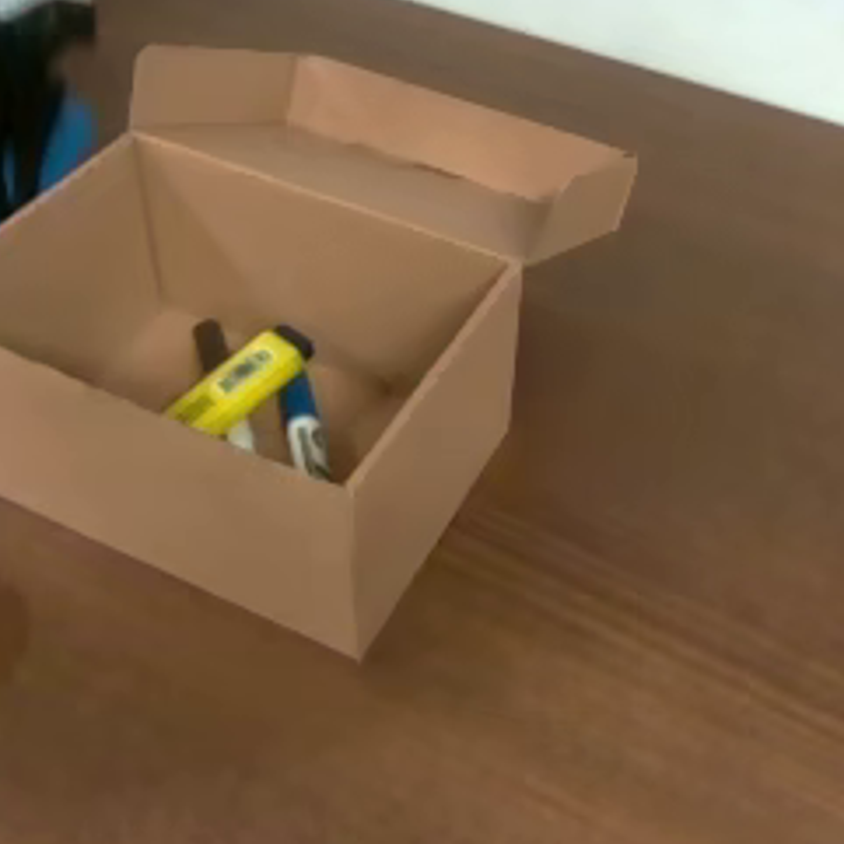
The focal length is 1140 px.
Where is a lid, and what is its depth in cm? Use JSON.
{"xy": [460, 169], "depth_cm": 59.1}
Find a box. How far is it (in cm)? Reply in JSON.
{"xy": [320, 201], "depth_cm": 47.7}
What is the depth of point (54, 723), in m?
0.404
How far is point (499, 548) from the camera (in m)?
0.473
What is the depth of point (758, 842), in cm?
38.9
